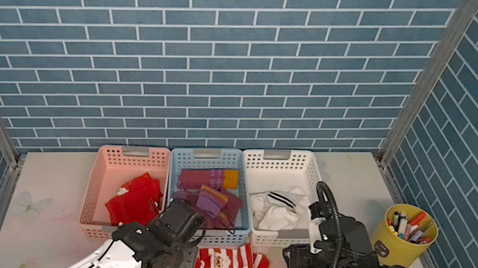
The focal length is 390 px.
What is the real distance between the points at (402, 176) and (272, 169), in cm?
40.3
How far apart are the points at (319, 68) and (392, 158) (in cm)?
43.3
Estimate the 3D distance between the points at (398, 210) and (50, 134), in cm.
99.1
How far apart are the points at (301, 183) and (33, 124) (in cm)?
82.6
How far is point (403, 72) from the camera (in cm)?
104.3
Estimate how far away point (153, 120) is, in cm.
115.9
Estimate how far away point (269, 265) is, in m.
0.975
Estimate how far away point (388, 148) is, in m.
1.232
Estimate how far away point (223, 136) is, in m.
1.219
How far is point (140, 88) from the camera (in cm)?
108.0
